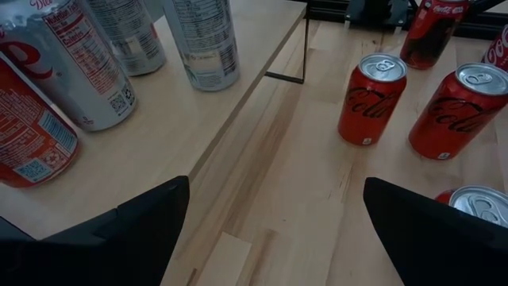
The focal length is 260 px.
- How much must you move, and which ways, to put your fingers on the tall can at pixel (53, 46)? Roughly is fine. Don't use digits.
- left: fifteen centimetres, then up: six centimetres, then forward: ten centimetres
